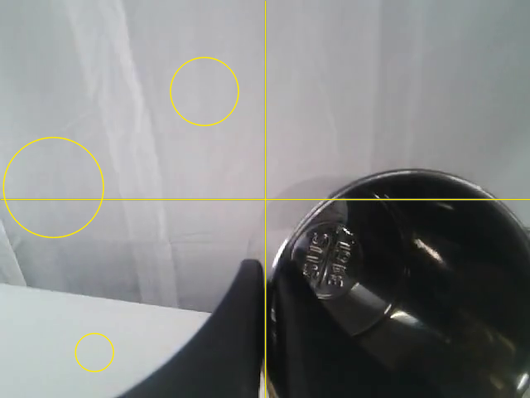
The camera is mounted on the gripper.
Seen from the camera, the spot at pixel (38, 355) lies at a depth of 49.7 centimetres.
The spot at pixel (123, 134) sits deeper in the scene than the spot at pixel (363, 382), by 43.0 centimetres.
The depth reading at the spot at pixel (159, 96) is 45.5 centimetres.
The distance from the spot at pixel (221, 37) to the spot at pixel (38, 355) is 43.1 centimetres.
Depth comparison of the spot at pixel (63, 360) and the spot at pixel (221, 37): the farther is the spot at pixel (63, 360).
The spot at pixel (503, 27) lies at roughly 37.4 centimetres from the camera.
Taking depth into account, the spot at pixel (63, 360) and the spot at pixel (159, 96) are 33.6 centimetres apart.
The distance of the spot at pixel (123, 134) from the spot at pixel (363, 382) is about 47.5 centimetres.
